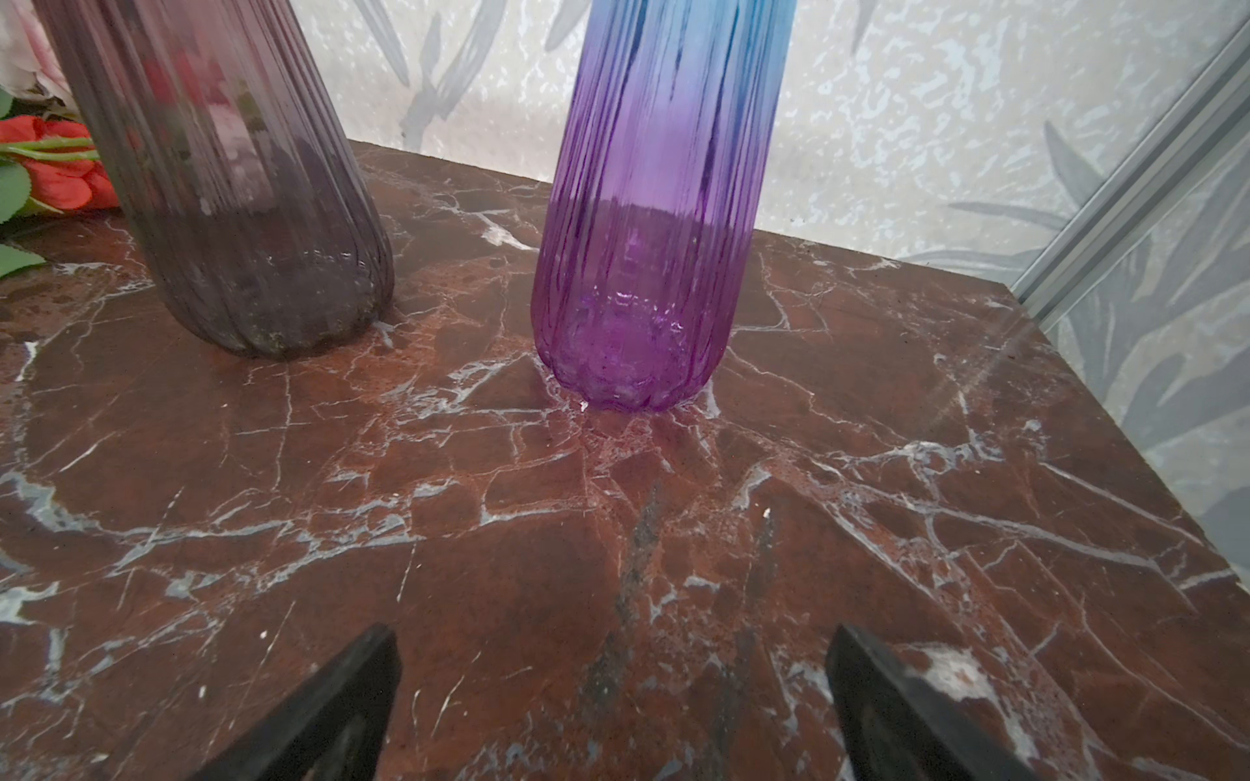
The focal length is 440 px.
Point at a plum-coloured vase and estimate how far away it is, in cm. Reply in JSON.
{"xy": [679, 71], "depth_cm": 14.5}
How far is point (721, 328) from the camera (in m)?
0.179
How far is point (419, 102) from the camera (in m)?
0.407
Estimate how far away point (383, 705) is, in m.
0.088
